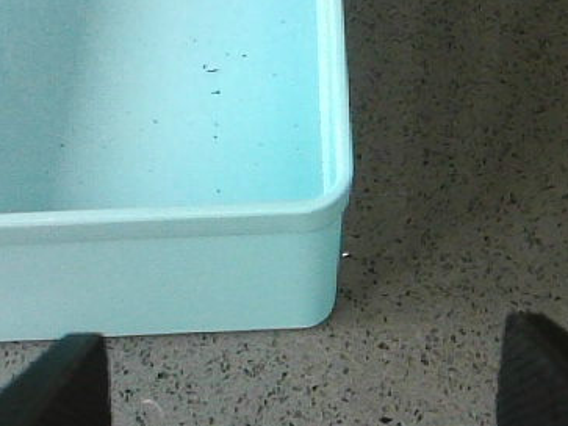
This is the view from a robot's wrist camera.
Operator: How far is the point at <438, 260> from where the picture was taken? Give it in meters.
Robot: 0.314 m.
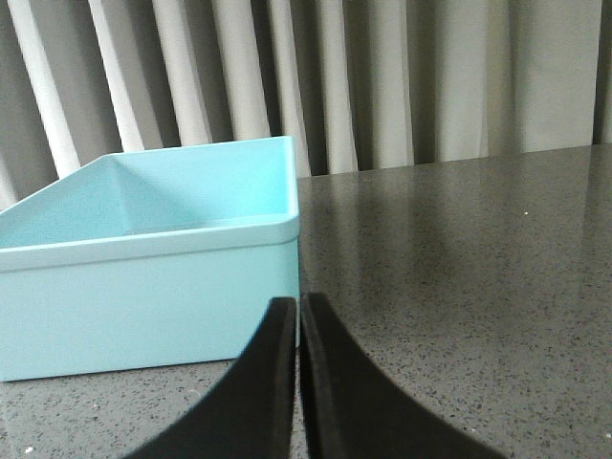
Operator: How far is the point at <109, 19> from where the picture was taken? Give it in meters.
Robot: 0.671 m.
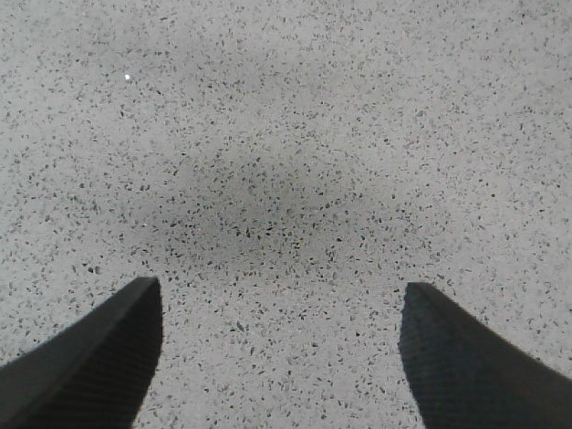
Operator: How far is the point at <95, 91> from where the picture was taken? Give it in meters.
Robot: 0.270 m.
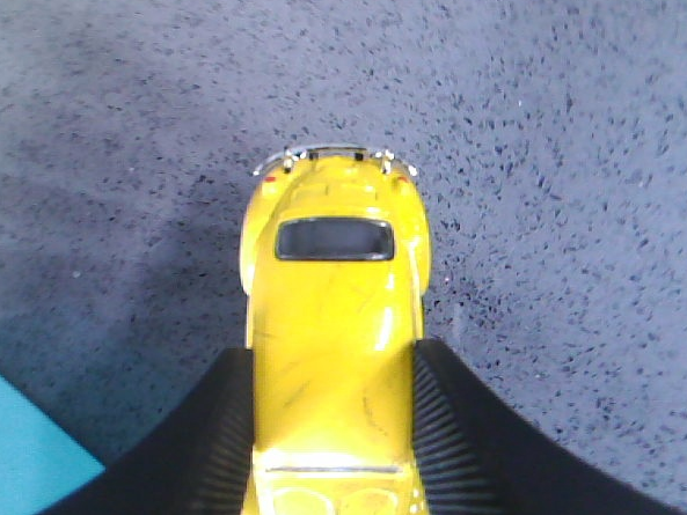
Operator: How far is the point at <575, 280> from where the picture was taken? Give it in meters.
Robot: 0.216 m.
